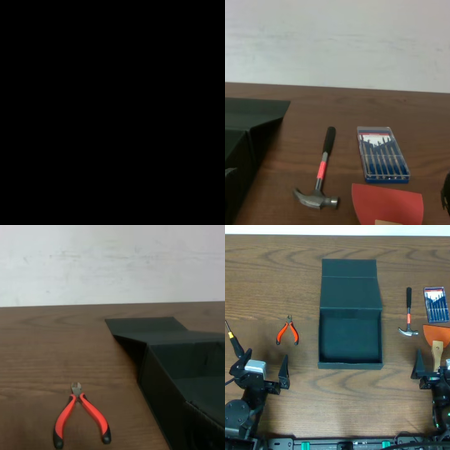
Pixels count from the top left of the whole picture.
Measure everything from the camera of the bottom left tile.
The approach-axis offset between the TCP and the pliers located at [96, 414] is 14 centimeters.
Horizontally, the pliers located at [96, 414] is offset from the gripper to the right.
